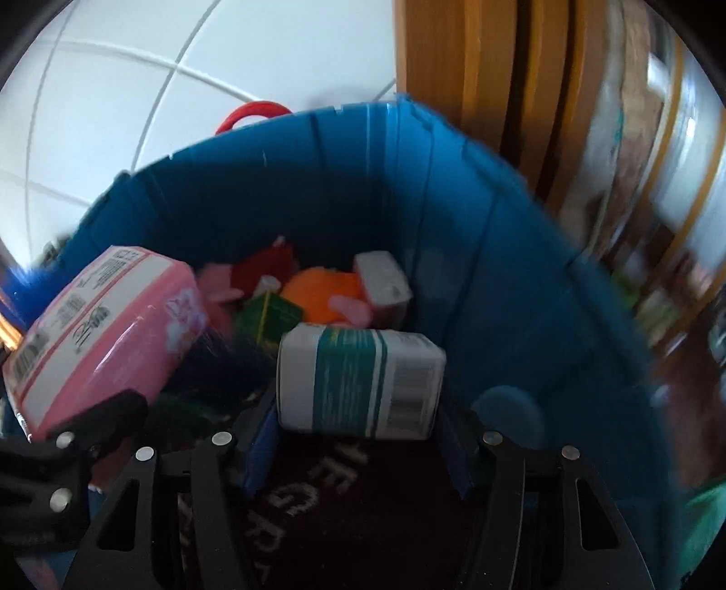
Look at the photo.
Report the longest visible dimension of the medicine box.
Answer:
0.060 meters
Tell me the distance from the viewpoint to the medicine box.
Answer:
0.095 meters
How wide should I open the fingers to get around the medicine box?
Answer:
0.041 meters
